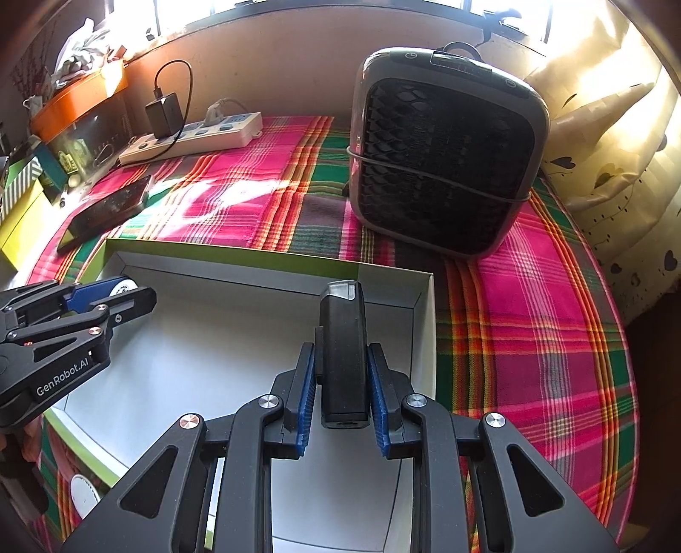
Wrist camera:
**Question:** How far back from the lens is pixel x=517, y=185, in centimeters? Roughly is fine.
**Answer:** Roughly 11 centimeters.

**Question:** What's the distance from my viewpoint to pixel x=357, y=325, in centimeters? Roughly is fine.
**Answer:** It's 11 centimeters away.

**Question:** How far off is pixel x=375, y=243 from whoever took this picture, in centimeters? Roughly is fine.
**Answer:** I'd say 18 centimeters.

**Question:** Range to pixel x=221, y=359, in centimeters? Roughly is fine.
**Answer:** Maybe 13 centimeters.

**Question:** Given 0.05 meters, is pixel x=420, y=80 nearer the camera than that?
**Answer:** nope

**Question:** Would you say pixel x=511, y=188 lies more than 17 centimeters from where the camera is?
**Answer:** nope

